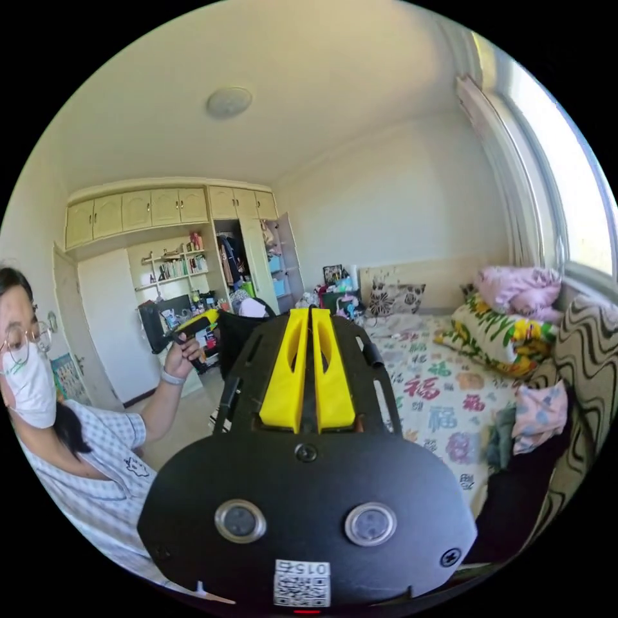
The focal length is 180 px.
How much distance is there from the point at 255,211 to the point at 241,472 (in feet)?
12.755

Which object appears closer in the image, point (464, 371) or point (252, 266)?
point (464, 371)

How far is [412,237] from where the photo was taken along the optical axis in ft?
7.091

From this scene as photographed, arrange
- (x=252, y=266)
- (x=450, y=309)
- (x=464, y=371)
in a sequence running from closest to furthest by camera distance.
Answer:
(x=464, y=371), (x=450, y=309), (x=252, y=266)

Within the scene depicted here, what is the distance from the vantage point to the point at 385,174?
208.3 centimetres

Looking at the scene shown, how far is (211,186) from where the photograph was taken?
2.466 m

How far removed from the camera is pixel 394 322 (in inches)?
78.26

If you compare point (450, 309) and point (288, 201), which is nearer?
point (450, 309)

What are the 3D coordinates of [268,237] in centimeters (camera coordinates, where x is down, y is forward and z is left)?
(-158.6, 348.5, 85.9)

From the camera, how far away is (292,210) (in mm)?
3284

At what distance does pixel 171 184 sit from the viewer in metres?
1.928

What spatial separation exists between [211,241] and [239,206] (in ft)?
2.852

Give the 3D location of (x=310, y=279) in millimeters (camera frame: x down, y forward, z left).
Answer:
(-703, 3480, -11)

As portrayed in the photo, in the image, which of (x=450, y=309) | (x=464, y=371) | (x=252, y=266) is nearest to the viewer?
(x=464, y=371)

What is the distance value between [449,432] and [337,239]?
2.961m

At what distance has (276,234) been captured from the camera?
3.649 metres

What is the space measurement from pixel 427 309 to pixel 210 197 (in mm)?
3836

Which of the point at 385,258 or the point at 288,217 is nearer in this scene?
the point at 385,258

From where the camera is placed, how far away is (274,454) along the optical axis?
4.4cm

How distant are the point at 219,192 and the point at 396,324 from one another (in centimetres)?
353.0

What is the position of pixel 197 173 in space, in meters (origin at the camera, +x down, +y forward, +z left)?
(-2.360, 2.142, 1.867)

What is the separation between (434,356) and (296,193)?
355.2 cm

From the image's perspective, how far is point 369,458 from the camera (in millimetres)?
43
